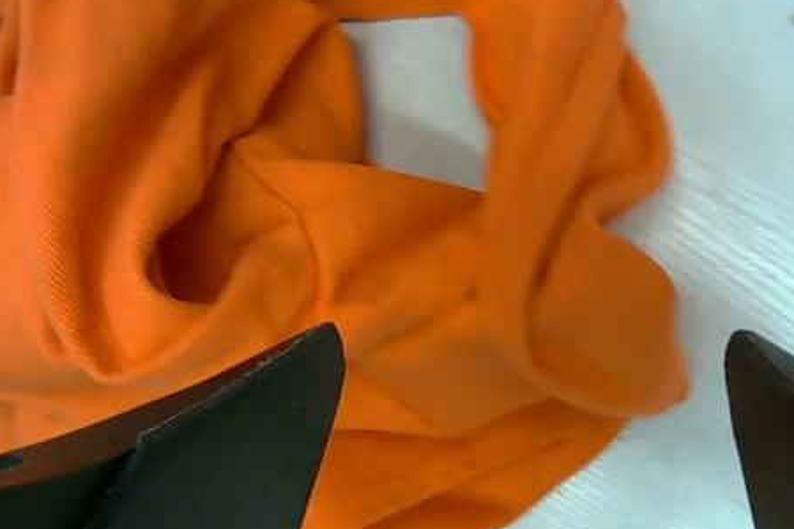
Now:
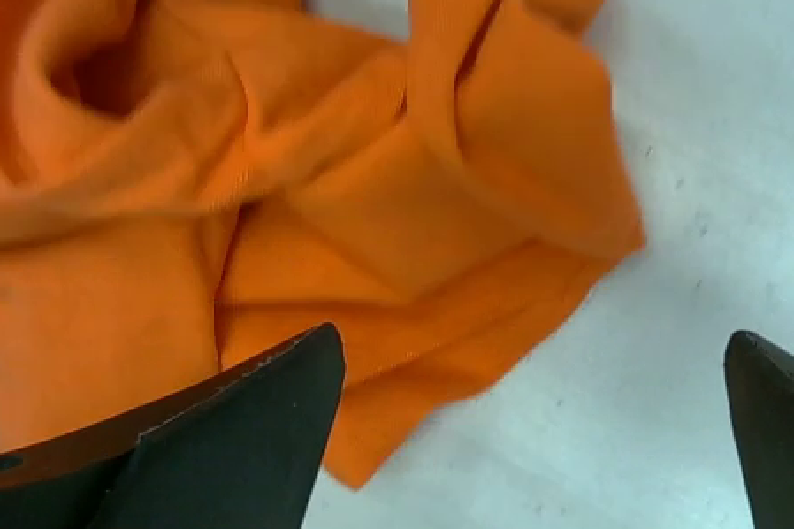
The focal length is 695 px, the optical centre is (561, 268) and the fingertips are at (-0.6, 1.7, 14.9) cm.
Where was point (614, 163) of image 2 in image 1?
[669, 348]
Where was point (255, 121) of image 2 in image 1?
[327, 290]
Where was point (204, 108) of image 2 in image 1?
[281, 282]
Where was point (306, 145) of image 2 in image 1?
[376, 318]
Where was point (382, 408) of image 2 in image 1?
out of view
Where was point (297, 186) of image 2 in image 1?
[366, 352]
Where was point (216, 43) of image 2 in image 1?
[291, 202]
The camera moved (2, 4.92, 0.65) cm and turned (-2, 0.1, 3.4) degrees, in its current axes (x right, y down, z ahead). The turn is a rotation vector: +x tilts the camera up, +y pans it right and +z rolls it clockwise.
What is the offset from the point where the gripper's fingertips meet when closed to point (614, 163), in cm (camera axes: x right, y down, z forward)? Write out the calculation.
Match in image 1: (669, 348)
Lens distortion: small
Without the rotation = (669, 348) rotated by (2, -0.1, -3.4) degrees = (671, 317)
Disparity in y = 317 - 163 = 154 px
Pixels from centre = 317 - 268 = 49 px
Depth = (focal length × move down - pixels from centre × move ahead) / disparity = (695 × 4.92 - 49 × 0.65) / 154 = (3419.4 - 31.85) / 154 = 3387.55 / 154 = 22.0 cm
Right of the camera = (x - centre x) × depth / focal length = (614 - 561) × 22.0 / 695 = 1.7 cm
Down from the camera = (y - centre y) × depth / focal length = (163 - 268) × 22.0 / 695 = -3.3 cm
Offset = (right, down, depth) - fingertips = (1.7, -3.3, 22.0) - (-0.6, 1.7, 14.9) = (2.3, -5.0, 7.1) cm
Between the fingers? no
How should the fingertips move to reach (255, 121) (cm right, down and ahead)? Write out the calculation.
Match in image 1: (327, 290)
Lens distortion: small
Without the rotation = (327, 290) rotated by (2, -0.1, -3.4) degrees = (327, 280)
Disparity in y = 280 - 121 = 159 px
Pixels from centre = 280 - 268 = 12 px
Depth = (focal length × move down - pixels from centre × move ahead) / disparity = (695 × 4.92 - 12 × 0.65) / 159 = (3419.4 - 7.8) / 159 = 3411.6 / 159 = 21.5 cm
Right of the camera = (x - centre x) × depth / focal length = (255 - 561) × 21.5 / 695 = -9.5 cm
Down from the camera = (y - centre y) × depth / focal length = (121 - 268) × 21.5 / 695 = -4.5 cm
Offset = (right, down, depth) - fingertips = (-9.5, -4.5, 21.5) - (-0.6, 1.7, 14.9) = (-8.9, -6.2, 6.6) cm
Between the fingers? no
